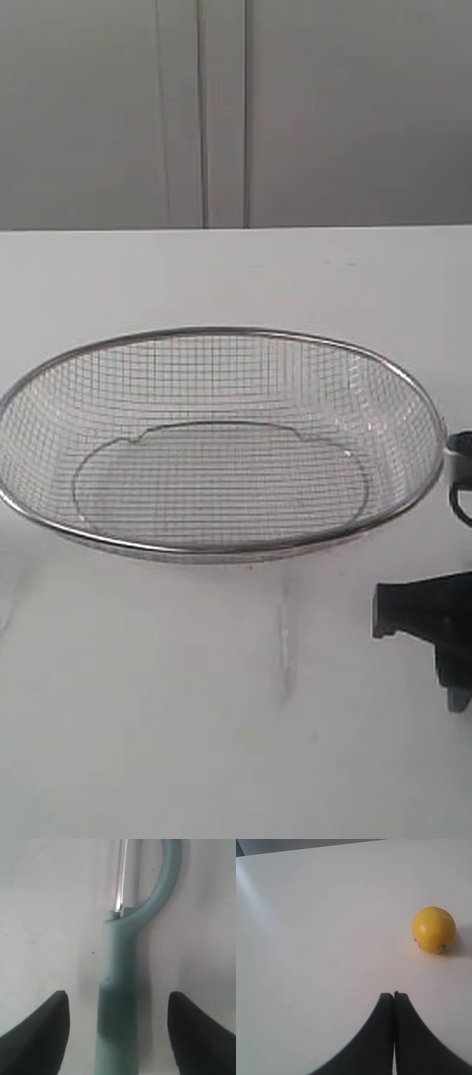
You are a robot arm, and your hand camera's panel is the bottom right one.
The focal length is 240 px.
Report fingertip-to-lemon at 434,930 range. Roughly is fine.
About 18 centimeters.

